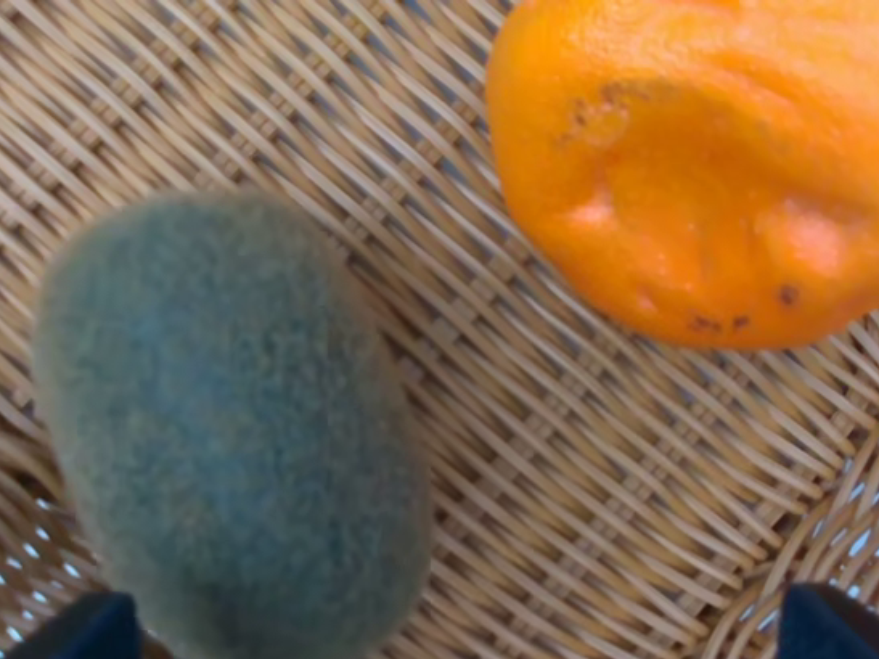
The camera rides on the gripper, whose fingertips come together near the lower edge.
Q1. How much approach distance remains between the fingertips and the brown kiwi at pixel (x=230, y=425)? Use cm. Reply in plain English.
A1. The gripper's remaining advance to be level with the brown kiwi at pixel (x=230, y=425) is 0.9 cm.

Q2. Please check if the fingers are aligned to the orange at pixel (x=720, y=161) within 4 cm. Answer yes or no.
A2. No

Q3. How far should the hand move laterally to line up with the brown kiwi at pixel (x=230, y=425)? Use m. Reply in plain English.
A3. The TCP must translate sideways to align with the brown kiwi at pixel (x=230, y=425), by 0.027 m to the left.

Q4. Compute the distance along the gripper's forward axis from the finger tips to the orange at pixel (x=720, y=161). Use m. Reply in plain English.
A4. The along-axis distance from the fingertips to the orange at pixel (x=720, y=161) works out to 0.029 m.

